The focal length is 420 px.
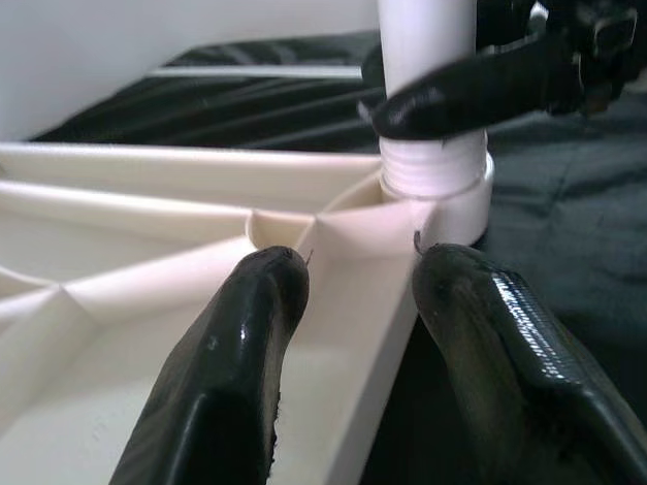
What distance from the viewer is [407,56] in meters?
0.17

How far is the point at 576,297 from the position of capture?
0.628ft

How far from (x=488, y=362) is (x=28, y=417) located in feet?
0.74

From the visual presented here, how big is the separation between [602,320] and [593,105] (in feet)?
0.30

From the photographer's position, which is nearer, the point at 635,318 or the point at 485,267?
the point at 485,267

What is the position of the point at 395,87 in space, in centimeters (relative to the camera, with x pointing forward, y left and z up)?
(18.6, -3.2, 7.0)

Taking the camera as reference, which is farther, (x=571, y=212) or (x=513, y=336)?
(x=571, y=212)

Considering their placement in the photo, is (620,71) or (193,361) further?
(620,71)

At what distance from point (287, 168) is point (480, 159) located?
0.397ft

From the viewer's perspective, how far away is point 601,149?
26.0cm

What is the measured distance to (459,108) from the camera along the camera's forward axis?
0.16m

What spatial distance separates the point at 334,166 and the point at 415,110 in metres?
0.09

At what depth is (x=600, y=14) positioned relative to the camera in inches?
5.63

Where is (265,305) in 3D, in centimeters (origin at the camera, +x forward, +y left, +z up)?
(7.1, 1.0, -1.1)

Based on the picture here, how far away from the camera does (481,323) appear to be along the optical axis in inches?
2.59

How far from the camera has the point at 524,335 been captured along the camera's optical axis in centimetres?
6.1

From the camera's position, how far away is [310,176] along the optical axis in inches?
10.44

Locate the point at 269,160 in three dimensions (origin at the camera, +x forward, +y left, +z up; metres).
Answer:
(0.277, 0.035, 0.054)

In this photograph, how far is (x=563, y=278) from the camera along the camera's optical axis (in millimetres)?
201

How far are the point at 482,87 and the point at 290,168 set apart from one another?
0.454 ft

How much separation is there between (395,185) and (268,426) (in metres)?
0.16

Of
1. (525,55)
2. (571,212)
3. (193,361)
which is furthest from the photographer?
(571,212)

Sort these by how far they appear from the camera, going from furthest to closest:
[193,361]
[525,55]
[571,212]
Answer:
[571,212]
[525,55]
[193,361]
